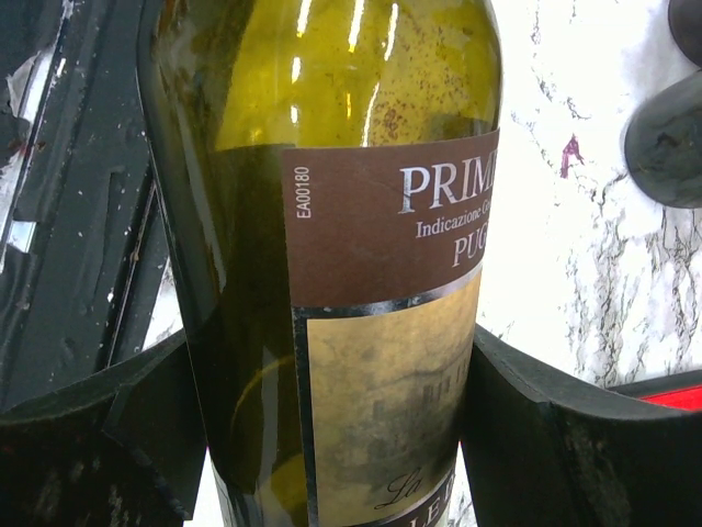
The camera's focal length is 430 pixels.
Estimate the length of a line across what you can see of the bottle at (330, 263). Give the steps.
Physical size ≈ 6.0 cm
Edge pixels: (173, 263), (479, 263)
Size in the image = 479 − 173 = 306 px
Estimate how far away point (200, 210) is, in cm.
7.3
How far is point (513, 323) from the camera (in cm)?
24.8
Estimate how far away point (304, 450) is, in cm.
8.6
